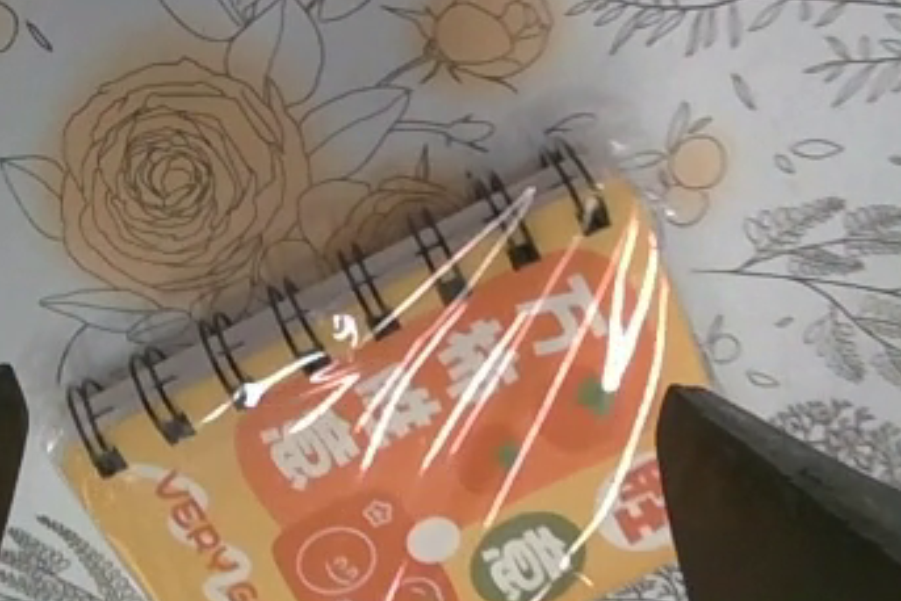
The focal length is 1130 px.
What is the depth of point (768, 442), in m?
0.117
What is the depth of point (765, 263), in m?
0.204
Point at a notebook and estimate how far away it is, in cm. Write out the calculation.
Position in the image: (361, 473)
Edge pixels: (146, 588), (682, 316)
Size in pixels = sqrt((682 - 146)**2 + (588 - 316)**2) = 601 px
Actual size ~ 10.5 cm
Distance = focal length * actual size / size in pixels = 1130 * 10.5 / 601 = 19.7 cm
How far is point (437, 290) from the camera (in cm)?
18.7
